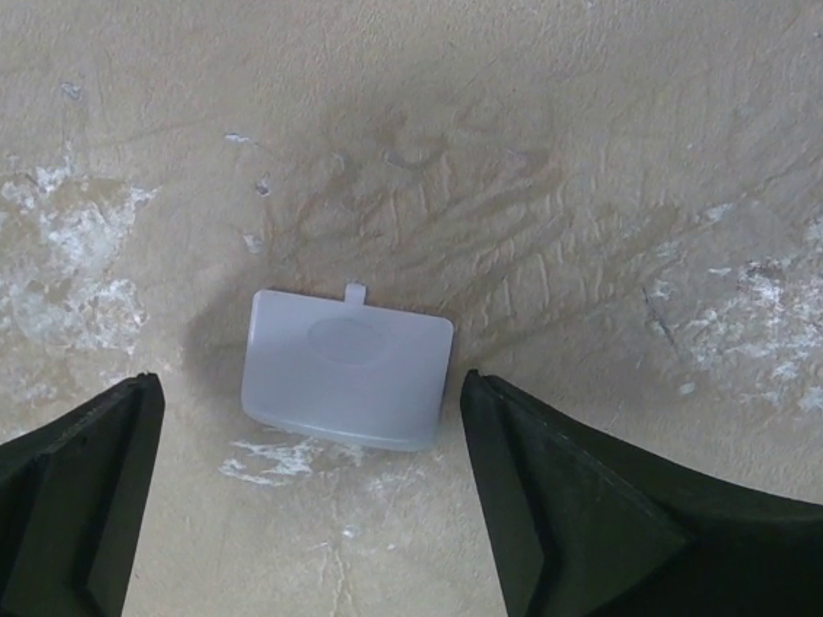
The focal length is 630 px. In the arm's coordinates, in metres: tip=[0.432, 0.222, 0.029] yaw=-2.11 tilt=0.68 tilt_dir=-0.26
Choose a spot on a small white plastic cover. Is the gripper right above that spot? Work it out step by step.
Small white plastic cover: pixel (346, 359)
Spot straight below the gripper: (317, 382)
Offset right in the picture ≈ 0.007 m
Offset up in the picture ≈ 0.006 m
Picture right, in the arm's axes = (cos(yaw), sin(yaw)) = (cos(-2.11), sin(-2.11)) = (-0.513, -0.858)
Picture up, in the arm's axes = (-sin(yaw), cos(yaw)) = (0.858, -0.513)
Move = offset right × picture right + offset up × picture up = 0.007 × (-0.513, -0.858) + 0.006 × (0.858, -0.513) = (0.002, -0.009) m
New position = tip + move = (0.432, 0.222) + (0.002, -0.009) = (0.434, 0.213) m
Distance to move = √(0.002² + (-0.009)²) = 0.009 m
Lined up (within 0.02 m)? 0.009 < 0.02, so yes
